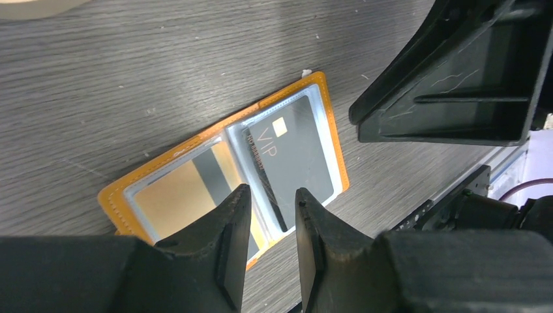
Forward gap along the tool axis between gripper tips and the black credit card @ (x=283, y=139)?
44 mm
